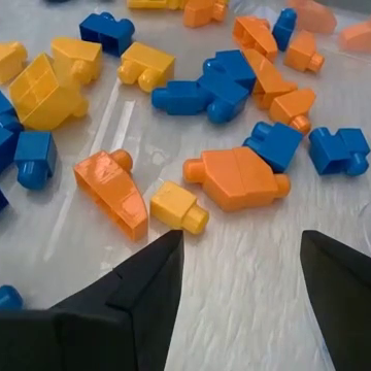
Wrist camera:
**Question:** How far is pixel (258,295) from me, looking through this camera?
A: 32.1 centimeters
B: 64.6 centimeters
C: 16.0 centimeters
D: 129.7 centimeters
**Answer:** A

**Question:** What's the camera's distance to the small yellow block near (177,206)?
A: 17.6 centimeters
B: 116.7 centimeters
C: 62.1 centimeters
D: 33.1 centimeters
**Answer:** D

**Question:** How far back from the lens is pixel (156,275)?
A: 15.0 centimeters
B: 7.3 centimeters
**Answer:** B

**Question:** Tell me whether the orange wedge block near (111,194) is closer to the camera than pixel (144,27).
A: No
B: Yes
**Answer:** B

**Question:** Camera-to-pixel (273,190) range?
A: 22.2 centimeters
B: 56.1 centimeters
C: 89.1 centimeters
D: 35.3 centimeters
**Answer:** D

**Question:** distance from camera to pixel (204,62)?
A: 46.5 centimeters
B: 66.6 centimeters
**Answer:** A

**Question:** is the camera less than 56 centimeters away from pixel (246,232)
A: No
B: Yes
**Answer:** B

